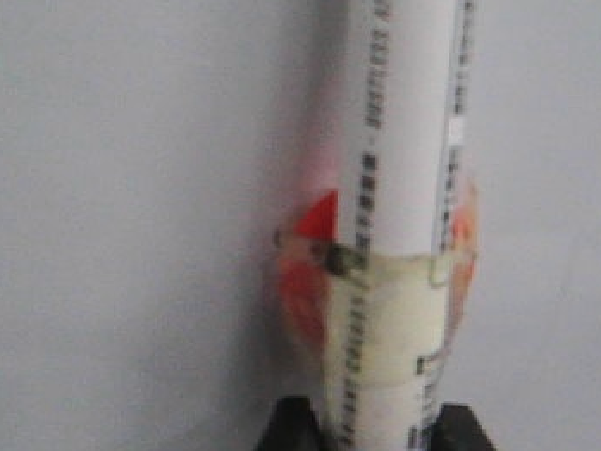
In terms of distance to the camera, between point (328, 50) and point (527, 358) the larger belongs to point (527, 358).
From the look of it, point (42, 331) is 12.9 cm from the camera.
The depth of point (312, 185) is 13.1 cm.
The camera is separated from point (7, 350) by 12.8 cm.
Seen from the camera, point (142, 129) lies at a depth of 12.1 cm.
From the viewpoint of this photo, point (281, 4) is 12.0 cm away.
The actual distance between point (527, 358) and point (328, 50) is close to 7.2 cm.
